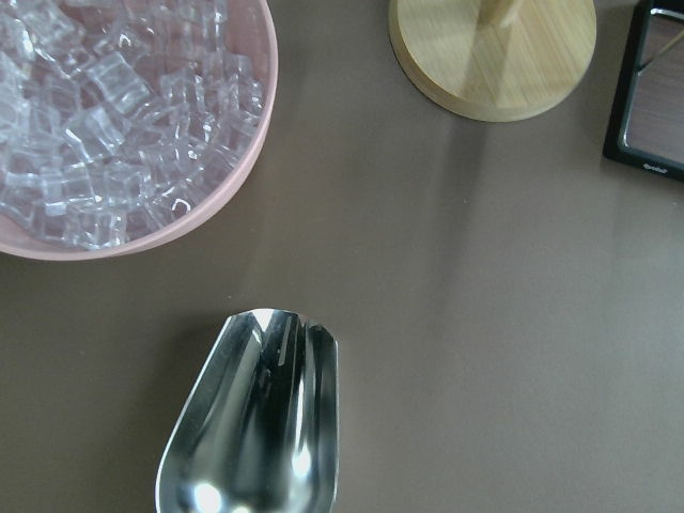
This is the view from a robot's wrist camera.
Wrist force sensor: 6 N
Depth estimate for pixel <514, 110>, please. 0.344 m
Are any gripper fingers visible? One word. No
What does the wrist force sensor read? The wrist force sensor reads 6 N.
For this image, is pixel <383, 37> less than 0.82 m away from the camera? yes
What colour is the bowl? The bowl is pink.
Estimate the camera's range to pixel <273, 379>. 0.298 m
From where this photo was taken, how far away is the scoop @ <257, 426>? 0.288 m
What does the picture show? A pink bowl of clear cubes, a shiny metal scoop, a round wooden base with a post, and part of a black-edged object sit on a grey-brown surface.
